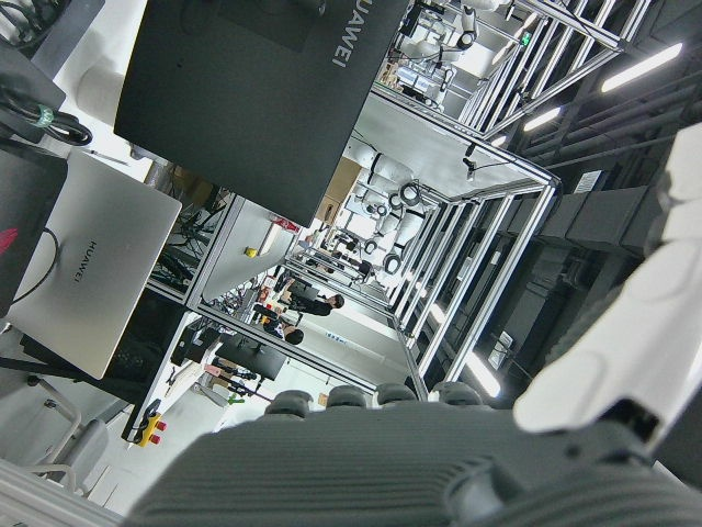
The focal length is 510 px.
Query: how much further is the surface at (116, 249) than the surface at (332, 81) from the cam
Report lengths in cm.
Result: Approx. 15.4cm.
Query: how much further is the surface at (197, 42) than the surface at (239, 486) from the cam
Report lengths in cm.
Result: Approx. 57.4cm.
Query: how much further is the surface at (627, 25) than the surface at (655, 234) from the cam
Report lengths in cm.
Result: Approx. 194.7cm.
